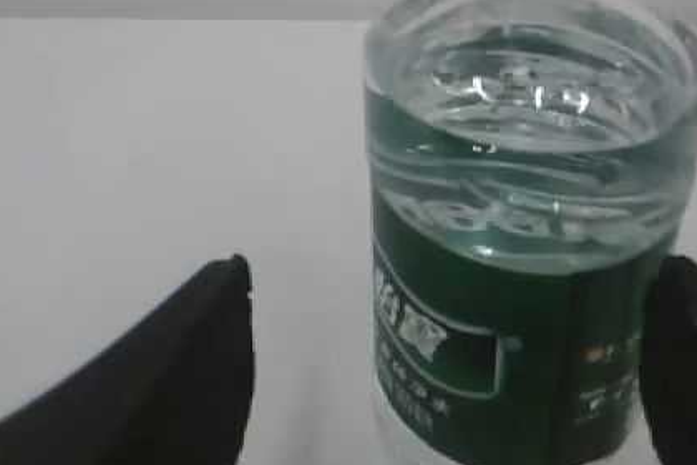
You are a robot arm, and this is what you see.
Measured at the fingertips, my distance to the bottle near (x=538, y=236) is 1.8 centimeters.
